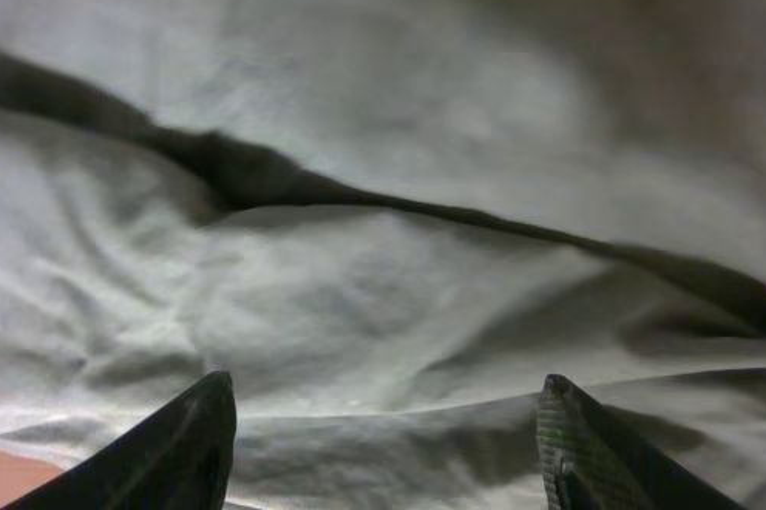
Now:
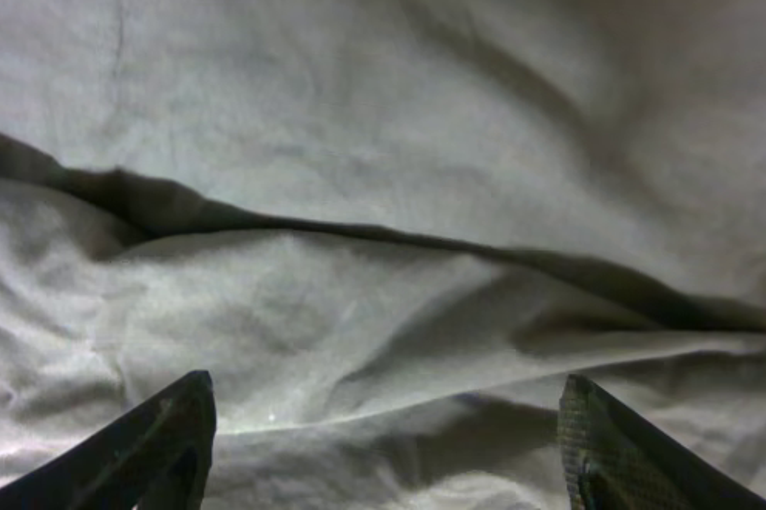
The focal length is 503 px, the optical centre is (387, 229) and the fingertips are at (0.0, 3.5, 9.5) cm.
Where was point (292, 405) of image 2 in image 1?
[376, 392]
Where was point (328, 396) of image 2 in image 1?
[411, 384]
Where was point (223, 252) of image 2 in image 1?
[323, 227]
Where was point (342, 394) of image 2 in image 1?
[426, 383]
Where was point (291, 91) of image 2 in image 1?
[407, 59]
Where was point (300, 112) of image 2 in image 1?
[414, 82]
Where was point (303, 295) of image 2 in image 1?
[398, 277]
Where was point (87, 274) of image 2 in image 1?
[183, 240]
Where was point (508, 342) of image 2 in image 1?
[614, 340]
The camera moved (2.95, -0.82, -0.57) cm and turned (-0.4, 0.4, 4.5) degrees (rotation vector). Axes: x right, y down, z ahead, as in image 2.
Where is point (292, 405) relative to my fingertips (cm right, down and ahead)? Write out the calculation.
In image 1: (376, 392)
Lens distortion: small
Without the rotation = (376, 392) rotated by (0.4, -0.4, -4.5) degrees = (385, 389)
Parallax in x = 385 - 292 = 93 px
Pixels from centre = 385 - 387 = -2 px
Depth = (focal length × move right - pixels from centre × move ahead) / parallax = (503 × 2.95 - (-2) × (-0.57)) / 93 = (1483.85 - 1.14) / 93 = 1482.71 / 93 = 15.9 cm
Right of the camera = (x - centre x) × depth / focal length = (292 - 387) × 15.9 / 503 = -3.0 cm
Down from the camera = (y - centre y) × depth / focal length = (405 - 229) × 15.9 / 503 = 5.6 cm
Offset = (right, down, depth) - fingertips = (-3.0, 5.6, 15.9) - (0.0, 3.5, 9.5) = (-3.0, 2.1, 6.4) cm
Between the fingers? no
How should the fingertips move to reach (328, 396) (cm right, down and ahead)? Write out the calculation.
In image 1: (411, 384)
Lens distortion: small
Without the rotation = (411, 384) rotated by (0.4, -0.4, -4.5) degrees = (419, 378)
Parallax in x = 419 - 328 = 91 px
Pixels from centre = 419 - 387 = 32 px
Depth = (focal length × move right - pixels from centre × move ahead) / parallax = (503 × 2.95 - 32 × (-0.57)) / 91 = (1483.85 - (-18.24)) / 91 = 1502.09 / 91 = 16.5 cm
Right of the camera = (x - centre x) × depth / focal length = (328 - 387) × 16.5 / 503 = -1.9 cm
Down from the camera = (y - centre y) × depth / focal length = (396 - 229) × 16.5 / 503 = 5.5 cm
Offset = (right, down, depth) - fingertips = (-1.9, 5.5, 16.5) - (0.0, 3.5, 9.5) = (-1.9, 2.0, 7.0) cm
Between the fingers? no
